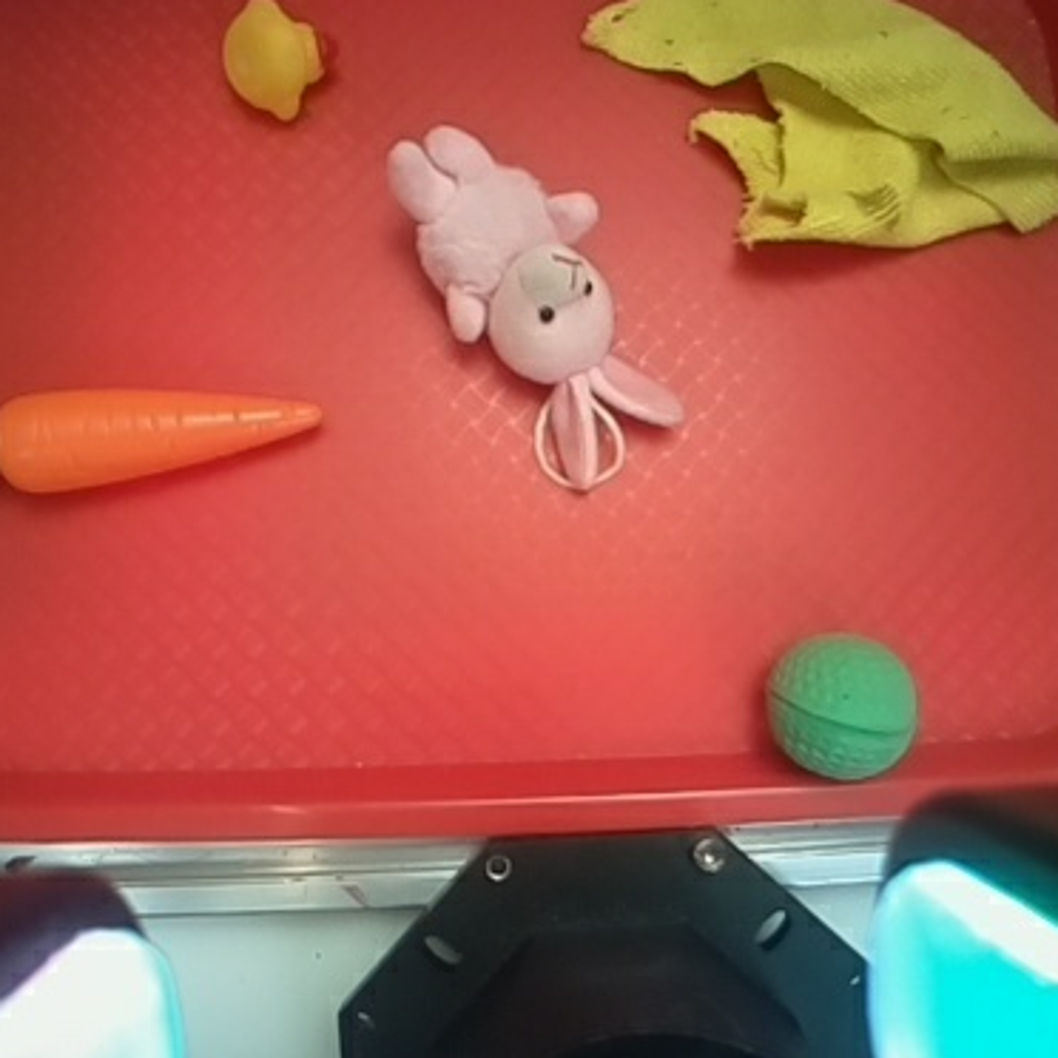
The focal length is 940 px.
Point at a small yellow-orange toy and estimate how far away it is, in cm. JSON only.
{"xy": [277, 58], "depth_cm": 27.7}
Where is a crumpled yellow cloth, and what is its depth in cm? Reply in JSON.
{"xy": [868, 100], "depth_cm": 28.1}
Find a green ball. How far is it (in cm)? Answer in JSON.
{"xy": [840, 709], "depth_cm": 25.7}
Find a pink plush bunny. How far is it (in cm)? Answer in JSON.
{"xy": [524, 300], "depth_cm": 26.2}
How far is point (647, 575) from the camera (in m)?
0.282
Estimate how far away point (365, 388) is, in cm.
28.5
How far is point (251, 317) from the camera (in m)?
0.286
